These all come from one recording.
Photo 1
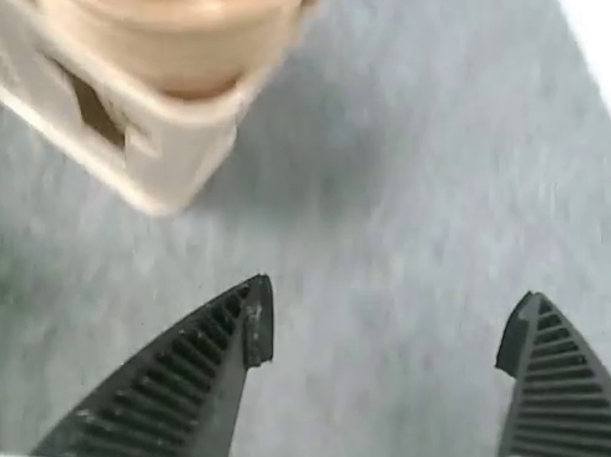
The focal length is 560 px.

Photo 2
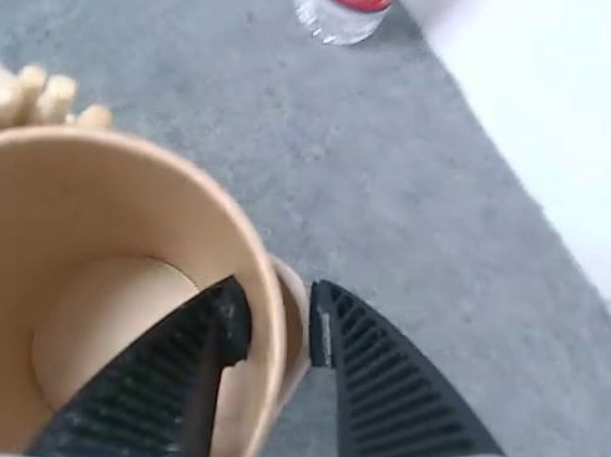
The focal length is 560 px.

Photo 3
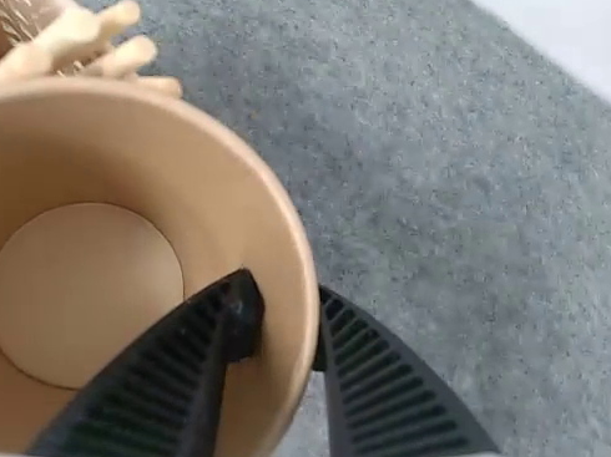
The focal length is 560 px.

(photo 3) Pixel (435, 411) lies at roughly 9.3 cm from the camera.
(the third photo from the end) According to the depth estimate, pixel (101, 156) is 27.7 cm from the camera.
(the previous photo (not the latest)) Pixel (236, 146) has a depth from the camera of 34.5 cm.
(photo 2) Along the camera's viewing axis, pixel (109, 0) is 35.6 cm out.
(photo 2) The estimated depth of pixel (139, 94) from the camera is 33.8 cm.
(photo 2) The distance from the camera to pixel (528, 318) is 36.7 cm.
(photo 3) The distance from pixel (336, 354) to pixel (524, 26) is 29.3 cm.
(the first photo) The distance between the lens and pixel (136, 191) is 29.1 cm.
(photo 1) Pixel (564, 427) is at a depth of 8.7 cm.
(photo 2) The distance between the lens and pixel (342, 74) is 39.5 cm.
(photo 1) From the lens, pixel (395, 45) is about 35.9 cm away.
